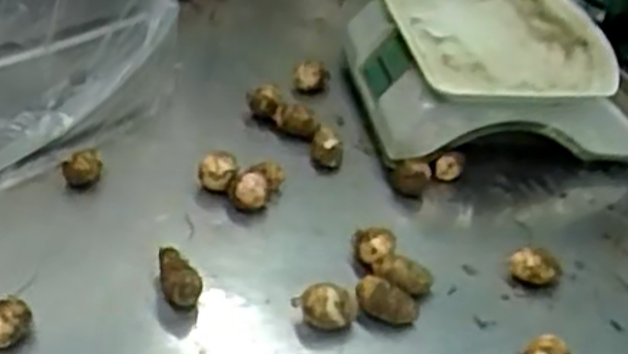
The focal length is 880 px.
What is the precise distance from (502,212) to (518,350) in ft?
0.683

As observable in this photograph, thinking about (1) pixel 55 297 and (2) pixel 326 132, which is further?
(2) pixel 326 132

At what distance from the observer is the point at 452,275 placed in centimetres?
81.4

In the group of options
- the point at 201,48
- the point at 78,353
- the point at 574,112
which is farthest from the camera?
the point at 201,48

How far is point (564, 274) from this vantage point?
0.811m

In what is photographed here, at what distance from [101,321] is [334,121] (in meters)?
0.353

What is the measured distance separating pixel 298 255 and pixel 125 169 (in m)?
0.220

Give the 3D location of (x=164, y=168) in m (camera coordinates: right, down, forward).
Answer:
(-0.158, -0.009, 0.925)

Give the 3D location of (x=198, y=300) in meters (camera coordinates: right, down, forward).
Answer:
(-0.097, 0.103, 0.739)

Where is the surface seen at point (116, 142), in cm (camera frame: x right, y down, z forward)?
(-20.3, -3.5, 90.3)

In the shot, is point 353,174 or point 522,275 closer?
point 522,275

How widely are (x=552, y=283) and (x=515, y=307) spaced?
1.72 inches

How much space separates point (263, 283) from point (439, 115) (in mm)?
248

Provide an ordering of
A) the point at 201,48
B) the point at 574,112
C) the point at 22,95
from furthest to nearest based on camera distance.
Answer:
the point at 201,48 → the point at 574,112 → the point at 22,95

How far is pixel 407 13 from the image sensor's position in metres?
0.929

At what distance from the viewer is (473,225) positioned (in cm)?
93.3

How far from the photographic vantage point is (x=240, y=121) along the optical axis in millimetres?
972

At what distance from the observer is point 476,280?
2.684 feet

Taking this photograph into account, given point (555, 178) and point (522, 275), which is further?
point (555, 178)

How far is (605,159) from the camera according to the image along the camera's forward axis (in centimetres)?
95.2

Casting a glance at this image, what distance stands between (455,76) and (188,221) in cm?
29.4

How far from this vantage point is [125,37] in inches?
33.13

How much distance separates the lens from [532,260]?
80.3 cm
